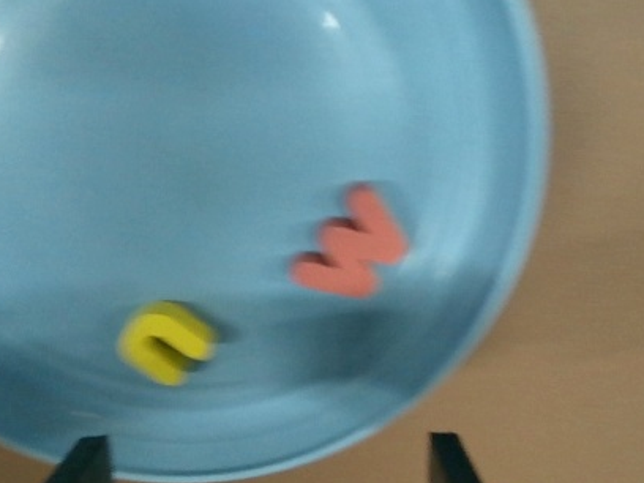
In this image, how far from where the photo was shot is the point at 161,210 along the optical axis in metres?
0.181

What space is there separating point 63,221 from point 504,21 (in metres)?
0.134

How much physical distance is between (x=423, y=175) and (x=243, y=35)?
0.209 ft

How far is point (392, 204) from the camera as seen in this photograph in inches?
7.11

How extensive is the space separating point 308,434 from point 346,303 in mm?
42

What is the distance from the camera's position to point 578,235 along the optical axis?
0.631ft

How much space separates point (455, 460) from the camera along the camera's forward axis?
0.448ft

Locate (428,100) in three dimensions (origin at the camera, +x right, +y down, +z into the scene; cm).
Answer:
(2.9, -3.9, 16.7)

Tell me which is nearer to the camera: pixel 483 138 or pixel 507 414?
pixel 483 138

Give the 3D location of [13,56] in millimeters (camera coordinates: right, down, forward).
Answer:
(-84, -50, 162)

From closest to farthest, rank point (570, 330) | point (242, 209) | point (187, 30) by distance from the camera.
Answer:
1. point (187, 30)
2. point (242, 209)
3. point (570, 330)

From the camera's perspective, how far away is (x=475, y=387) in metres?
0.213

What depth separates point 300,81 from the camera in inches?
6.59

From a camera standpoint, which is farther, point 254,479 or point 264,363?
point 254,479

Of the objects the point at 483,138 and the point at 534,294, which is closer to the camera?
the point at 483,138

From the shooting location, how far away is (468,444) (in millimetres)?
222

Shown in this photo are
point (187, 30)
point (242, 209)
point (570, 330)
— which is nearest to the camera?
point (187, 30)

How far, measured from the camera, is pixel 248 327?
19.7 centimetres

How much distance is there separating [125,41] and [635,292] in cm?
17.5

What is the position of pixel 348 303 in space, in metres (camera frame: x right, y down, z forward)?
(0.008, 0.019, 0.193)

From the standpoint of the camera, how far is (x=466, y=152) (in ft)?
0.554

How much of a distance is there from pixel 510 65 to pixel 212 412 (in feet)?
0.453

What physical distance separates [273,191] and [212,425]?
0.080 m
